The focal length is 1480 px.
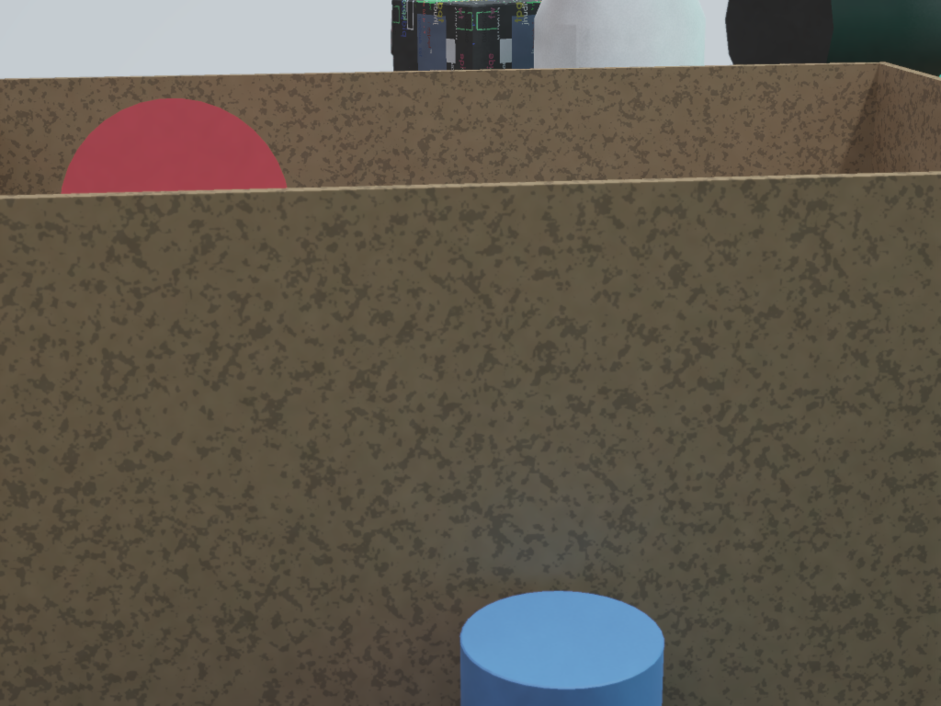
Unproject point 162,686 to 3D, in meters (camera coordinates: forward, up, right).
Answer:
(0.388, -0.088, -0.081)

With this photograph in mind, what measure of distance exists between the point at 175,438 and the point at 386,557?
0.206 feet

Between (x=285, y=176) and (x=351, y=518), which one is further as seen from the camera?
(x=285, y=176)

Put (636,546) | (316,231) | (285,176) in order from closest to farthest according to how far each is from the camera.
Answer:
(316,231)
(636,546)
(285,176)

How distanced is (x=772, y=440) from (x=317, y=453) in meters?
0.118

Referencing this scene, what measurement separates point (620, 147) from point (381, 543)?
0.938 ft

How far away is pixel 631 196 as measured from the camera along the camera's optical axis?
36.3cm

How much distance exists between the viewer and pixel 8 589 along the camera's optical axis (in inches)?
14.81

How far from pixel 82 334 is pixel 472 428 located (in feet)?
0.326

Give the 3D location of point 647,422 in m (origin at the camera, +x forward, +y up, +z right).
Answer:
(0.381, -0.018, 0.046)

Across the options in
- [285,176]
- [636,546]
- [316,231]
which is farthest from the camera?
[285,176]

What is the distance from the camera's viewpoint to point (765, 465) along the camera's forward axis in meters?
0.388

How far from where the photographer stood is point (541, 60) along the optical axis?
2.127 feet

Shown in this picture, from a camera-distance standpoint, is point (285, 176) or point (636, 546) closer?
point (636, 546)

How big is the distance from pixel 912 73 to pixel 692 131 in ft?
0.299

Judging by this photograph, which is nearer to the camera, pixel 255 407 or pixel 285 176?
pixel 255 407

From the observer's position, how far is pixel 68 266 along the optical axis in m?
0.354

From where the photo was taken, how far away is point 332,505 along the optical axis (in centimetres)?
37.8

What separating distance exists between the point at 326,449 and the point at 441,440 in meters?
0.029

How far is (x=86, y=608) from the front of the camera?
1.246ft

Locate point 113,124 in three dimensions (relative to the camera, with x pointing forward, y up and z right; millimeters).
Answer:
(393, 61, -95)

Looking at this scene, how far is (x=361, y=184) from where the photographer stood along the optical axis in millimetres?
613

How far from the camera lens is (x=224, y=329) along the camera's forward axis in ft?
1.188
